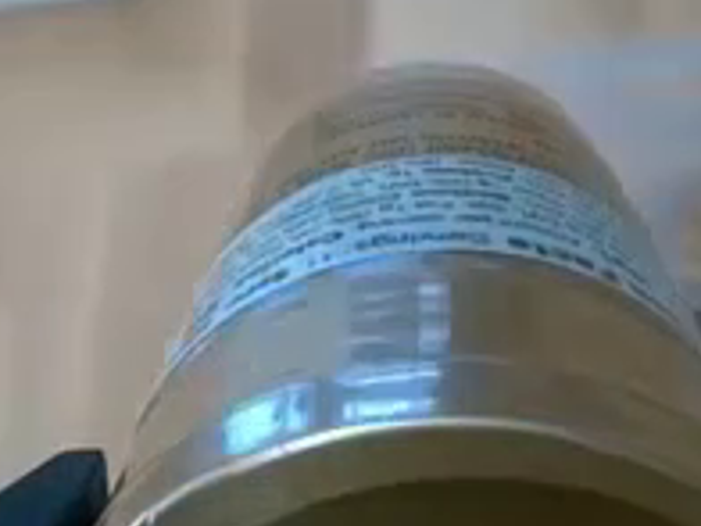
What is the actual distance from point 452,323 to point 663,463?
1.8cm

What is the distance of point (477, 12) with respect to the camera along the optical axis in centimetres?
39.6

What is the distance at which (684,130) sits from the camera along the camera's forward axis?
365 millimetres

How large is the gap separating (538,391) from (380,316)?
0.01 metres

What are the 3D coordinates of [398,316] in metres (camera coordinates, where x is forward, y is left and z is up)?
(0.084, -0.003, -0.004)

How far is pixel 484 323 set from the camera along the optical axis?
8.2 centimetres

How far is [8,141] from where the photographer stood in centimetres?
43.0

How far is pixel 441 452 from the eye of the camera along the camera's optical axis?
0.237ft

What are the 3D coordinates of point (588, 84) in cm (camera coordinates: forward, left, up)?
(37.8, -7.6, 5.7)

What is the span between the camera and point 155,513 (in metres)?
0.07

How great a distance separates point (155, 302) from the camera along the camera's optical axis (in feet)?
1.29

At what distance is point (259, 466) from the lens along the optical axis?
74mm

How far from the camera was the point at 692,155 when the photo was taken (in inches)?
14.24

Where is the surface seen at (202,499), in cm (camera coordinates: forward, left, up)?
(7.4, 1.0, -1.5)
